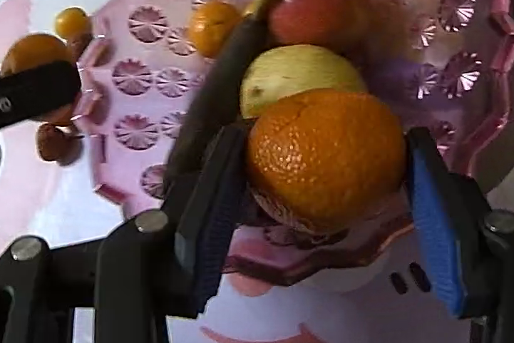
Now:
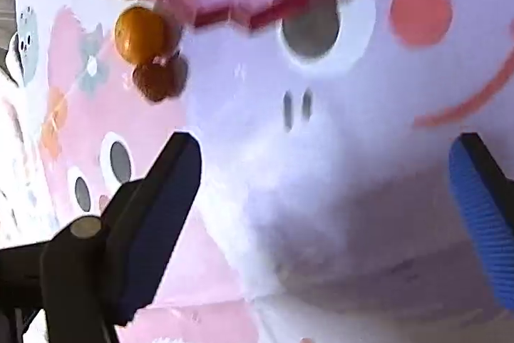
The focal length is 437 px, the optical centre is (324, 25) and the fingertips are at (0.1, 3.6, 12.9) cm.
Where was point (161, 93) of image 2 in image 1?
[51, 156]
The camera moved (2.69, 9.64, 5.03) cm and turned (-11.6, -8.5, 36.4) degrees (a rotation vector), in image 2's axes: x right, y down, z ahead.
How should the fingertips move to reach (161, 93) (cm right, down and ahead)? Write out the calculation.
Match in image 1: (51, 156)
Lens distortion: too large to triangulate
Depth: about 30.2 cm
Right of the camera: about -12.0 cm
Down from the camera: about 5.0 cm
Offset = (right, down, depth) - fingertips = (-12.0, 5.0, 30.2) - (0.1, 3.6, 12.9) = (-12.1, 1.4, 17.3) cm
Between the fingers? no
